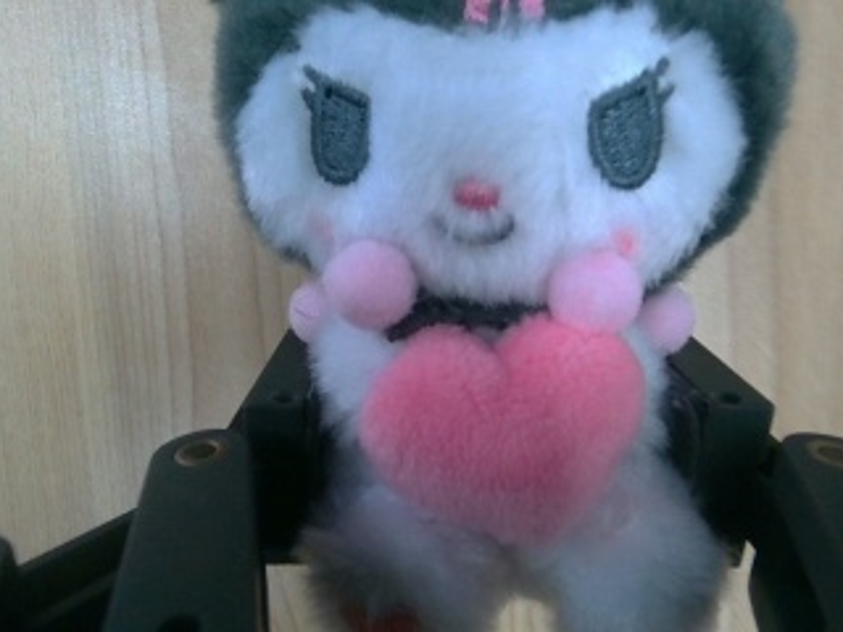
**Question:** Using a camera-centered coordinate system with x right, y down, z forward, where is the small plush toy, in mm?
**Answer:** [8, -18, 64]

**Question:** quick one: x, y, z of the pink heart from the camera in mm? axes x right, y down, z forward.
**Answer:** [8, 12, 65]

